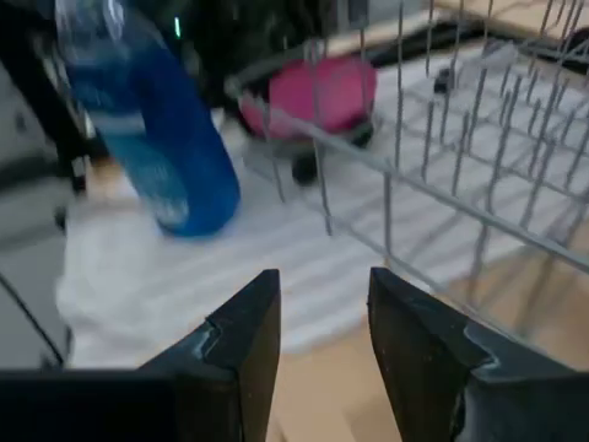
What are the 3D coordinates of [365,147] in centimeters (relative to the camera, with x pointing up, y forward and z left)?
(9.6, 51.6, -9.2)

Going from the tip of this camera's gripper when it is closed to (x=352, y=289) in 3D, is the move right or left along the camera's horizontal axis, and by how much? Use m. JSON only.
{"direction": "right", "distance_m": 0.043}

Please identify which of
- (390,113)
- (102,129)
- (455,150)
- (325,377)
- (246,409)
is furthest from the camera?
(390,113)

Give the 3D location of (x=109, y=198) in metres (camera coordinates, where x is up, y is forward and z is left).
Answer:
(0.029, 0.503, 0.237)

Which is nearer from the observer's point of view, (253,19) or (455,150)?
(253,19)

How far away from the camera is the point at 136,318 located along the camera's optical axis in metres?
0.36

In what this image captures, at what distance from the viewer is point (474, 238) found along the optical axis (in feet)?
1.26

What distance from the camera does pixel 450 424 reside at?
6.4 centimetres

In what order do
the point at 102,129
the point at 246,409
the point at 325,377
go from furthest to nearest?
1. the point at 102,129
2. the point at 325,377
3. the point at 246,409

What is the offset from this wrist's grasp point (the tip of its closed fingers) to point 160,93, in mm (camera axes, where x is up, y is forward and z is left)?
(128, 232, 127)

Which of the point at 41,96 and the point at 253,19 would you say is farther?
the point at 41,96

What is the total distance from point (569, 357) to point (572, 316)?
0.126 feet

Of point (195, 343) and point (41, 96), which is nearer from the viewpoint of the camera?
point (195, 343)

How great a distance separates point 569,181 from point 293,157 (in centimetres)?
30.0

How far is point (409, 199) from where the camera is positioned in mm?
435

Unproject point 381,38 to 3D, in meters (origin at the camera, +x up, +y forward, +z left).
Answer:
(0.347, 0.745, -0.164)

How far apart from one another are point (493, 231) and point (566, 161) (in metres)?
0.15

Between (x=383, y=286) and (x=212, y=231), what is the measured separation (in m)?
0.36

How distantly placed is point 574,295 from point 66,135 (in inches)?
24.42

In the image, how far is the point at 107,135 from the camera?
36.7 cm

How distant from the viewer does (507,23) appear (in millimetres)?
692

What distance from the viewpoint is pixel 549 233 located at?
0.37m

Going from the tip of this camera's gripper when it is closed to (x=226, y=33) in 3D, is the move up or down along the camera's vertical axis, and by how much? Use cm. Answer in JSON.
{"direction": "up", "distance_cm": 21.0}

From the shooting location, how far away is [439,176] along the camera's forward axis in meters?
0.46

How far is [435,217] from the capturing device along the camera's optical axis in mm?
410

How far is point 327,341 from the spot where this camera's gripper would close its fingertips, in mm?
235

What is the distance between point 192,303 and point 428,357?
332 mm
